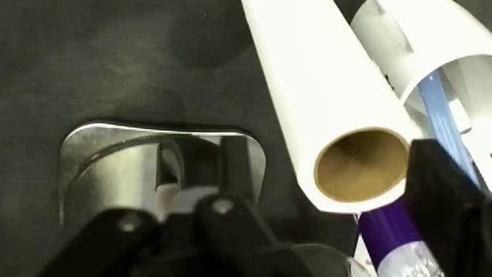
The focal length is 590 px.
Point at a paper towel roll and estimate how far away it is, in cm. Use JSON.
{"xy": [349, 129], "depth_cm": 23.0}
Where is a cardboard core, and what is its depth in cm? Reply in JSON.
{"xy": [364, 161], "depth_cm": 26.5}
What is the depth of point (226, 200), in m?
0.126
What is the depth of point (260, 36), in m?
0.323
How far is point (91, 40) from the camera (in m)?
0.422
